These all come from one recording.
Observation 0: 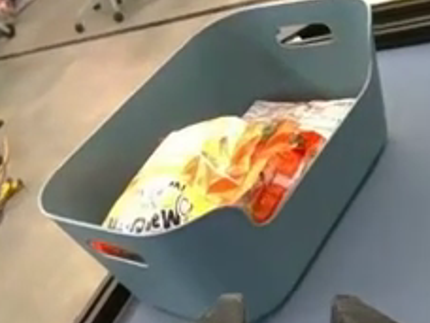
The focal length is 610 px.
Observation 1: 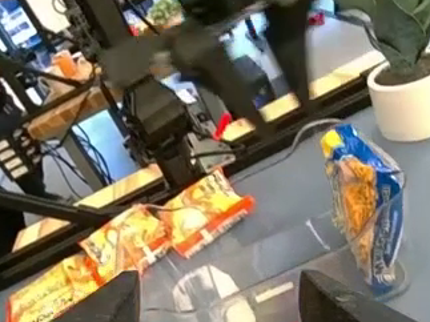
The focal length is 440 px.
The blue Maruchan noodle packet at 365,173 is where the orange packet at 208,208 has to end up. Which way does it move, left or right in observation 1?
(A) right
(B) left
(A)
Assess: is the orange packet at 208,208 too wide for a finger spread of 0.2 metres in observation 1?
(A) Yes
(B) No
(B)
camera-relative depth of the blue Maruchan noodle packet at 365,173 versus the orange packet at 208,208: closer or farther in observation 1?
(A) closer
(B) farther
(A)
